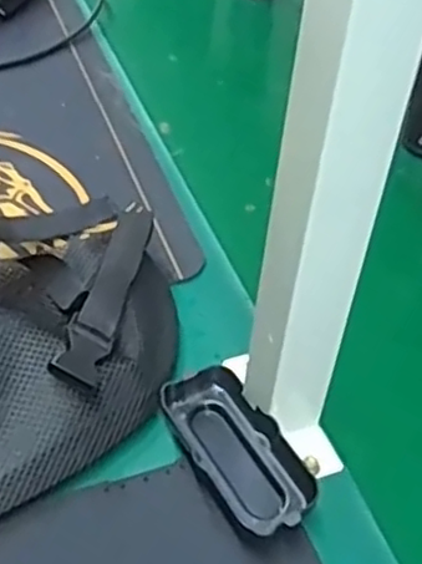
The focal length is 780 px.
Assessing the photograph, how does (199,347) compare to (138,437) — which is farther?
(199,347)

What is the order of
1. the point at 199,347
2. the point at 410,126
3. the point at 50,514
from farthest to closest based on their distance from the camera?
the point at 410,126
the point at 199,347
the point at 50,514

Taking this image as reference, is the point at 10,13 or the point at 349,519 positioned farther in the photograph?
the point at 10,13

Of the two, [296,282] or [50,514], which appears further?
[50,514]

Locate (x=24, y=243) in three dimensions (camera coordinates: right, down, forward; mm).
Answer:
(-144, -30, 595)

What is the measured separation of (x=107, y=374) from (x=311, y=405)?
0.13 metres

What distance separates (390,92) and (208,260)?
304mm

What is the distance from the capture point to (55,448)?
0.47 meters

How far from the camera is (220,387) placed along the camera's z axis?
0.51 metres

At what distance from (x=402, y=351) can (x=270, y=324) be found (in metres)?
0.37

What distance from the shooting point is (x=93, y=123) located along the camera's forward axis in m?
0.73

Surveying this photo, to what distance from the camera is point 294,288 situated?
40.6cm

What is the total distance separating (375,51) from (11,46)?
0.60 m

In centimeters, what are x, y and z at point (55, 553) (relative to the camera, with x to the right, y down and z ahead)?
(-8.9, 15.3, 45.1)

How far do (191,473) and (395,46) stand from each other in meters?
0.28

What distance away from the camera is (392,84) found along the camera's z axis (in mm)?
328

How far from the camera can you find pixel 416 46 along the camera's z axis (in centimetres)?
31.7

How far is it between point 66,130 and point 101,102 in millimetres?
51

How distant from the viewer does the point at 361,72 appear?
0.32 meters

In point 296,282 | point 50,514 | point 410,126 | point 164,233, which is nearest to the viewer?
point 296,282

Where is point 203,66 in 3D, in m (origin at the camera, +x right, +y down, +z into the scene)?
(-0.008, -0.245, 0.873)

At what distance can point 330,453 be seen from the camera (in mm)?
507

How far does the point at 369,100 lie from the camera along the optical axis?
1.083ft
